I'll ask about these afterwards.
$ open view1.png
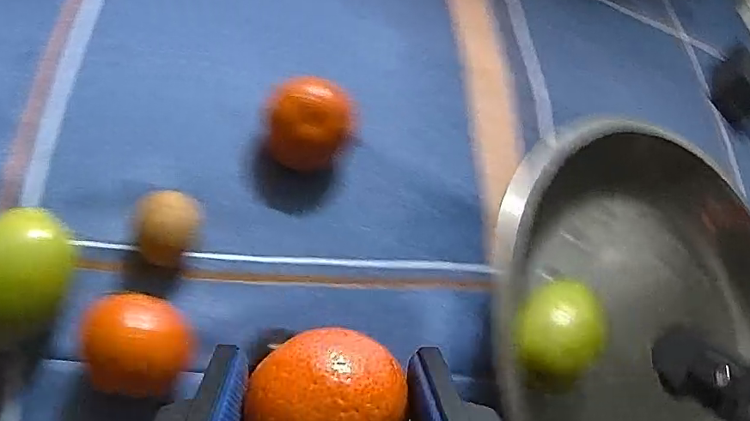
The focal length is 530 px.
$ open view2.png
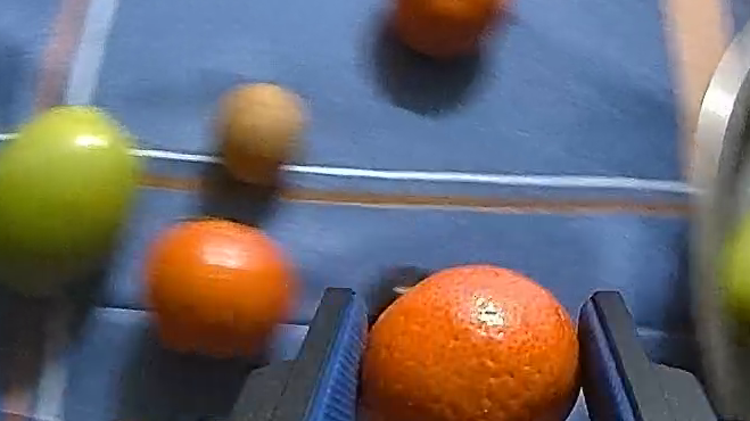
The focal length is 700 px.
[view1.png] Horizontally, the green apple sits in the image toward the left.
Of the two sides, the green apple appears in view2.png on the left.
